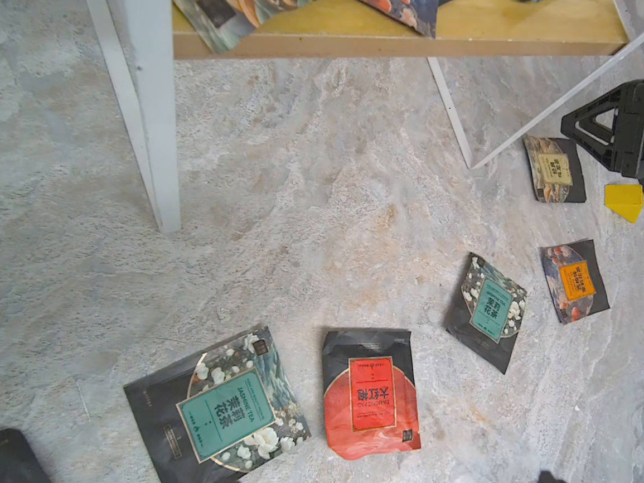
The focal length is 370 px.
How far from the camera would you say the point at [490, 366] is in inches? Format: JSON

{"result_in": 12.2}

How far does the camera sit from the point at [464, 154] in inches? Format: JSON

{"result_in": 14.6}

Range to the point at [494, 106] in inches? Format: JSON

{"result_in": 15.9}

